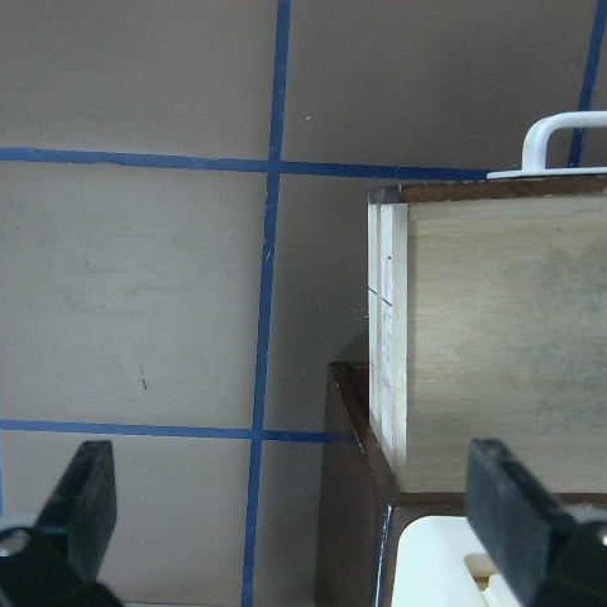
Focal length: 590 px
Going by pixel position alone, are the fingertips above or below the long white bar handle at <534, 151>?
In the picture, the fingertips are below the long white bar handle at <534, 151>.
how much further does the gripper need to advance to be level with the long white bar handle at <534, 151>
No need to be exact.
The long white bar handle at <534, 151>: 7 inches.
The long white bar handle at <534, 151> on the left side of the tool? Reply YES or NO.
NO
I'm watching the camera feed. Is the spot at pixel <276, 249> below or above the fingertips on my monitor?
In the picture, the spot at pixel <276, 249> is above the fingertips.
